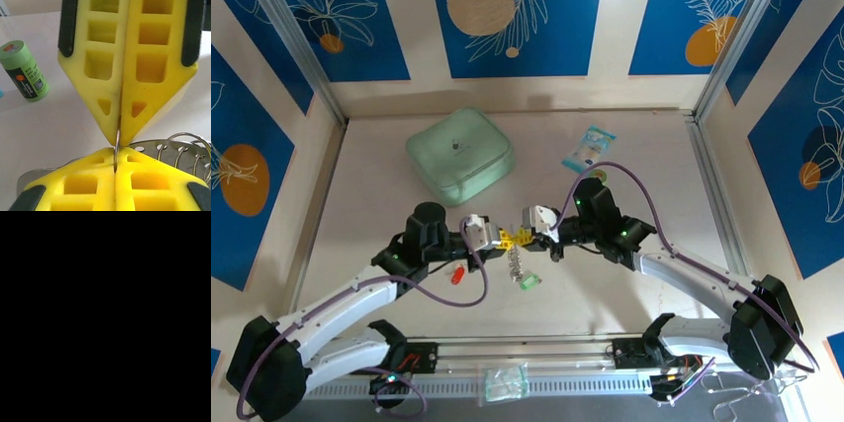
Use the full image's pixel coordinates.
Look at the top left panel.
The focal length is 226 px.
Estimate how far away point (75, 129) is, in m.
0.356
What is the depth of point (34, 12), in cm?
80.7
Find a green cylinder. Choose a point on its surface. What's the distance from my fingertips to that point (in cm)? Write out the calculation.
Where the fingertips would meet: pixel (116, 160), depth ≈ 9.4 cm
Green cylinder: pixel (23, 70), depth ≈ 37.1 cm
Forward = object depth − fingertip depth = 37.1 − 9.4 = 27.7 cm
Right of the fingertips ≈ -14.8 cm
Down from the fingertips ≈ -4.5 cm
Total distance = √(forward² + right² + down²) = √(27.7² + (-14.8)² + (-4.5)²) = 31.7 cm
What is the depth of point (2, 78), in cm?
49.2
